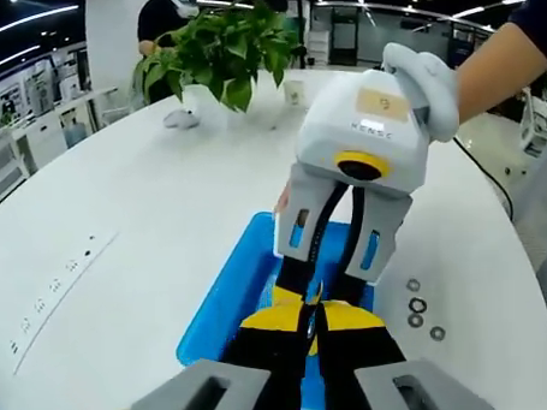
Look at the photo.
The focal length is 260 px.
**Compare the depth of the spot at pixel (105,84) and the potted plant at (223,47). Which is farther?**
The spot at pixel (105,84).

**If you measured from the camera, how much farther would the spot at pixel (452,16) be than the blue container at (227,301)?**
Roughly 316.8 cm.

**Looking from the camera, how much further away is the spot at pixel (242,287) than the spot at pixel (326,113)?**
Roughly 11.5 cm.

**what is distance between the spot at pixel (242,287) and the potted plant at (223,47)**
Roughly 43.5 cm.

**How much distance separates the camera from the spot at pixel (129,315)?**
Roughly 21.8 cm.

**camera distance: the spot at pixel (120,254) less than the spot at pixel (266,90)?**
Yes.

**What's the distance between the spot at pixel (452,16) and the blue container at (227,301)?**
Roughly 663.5 cm.

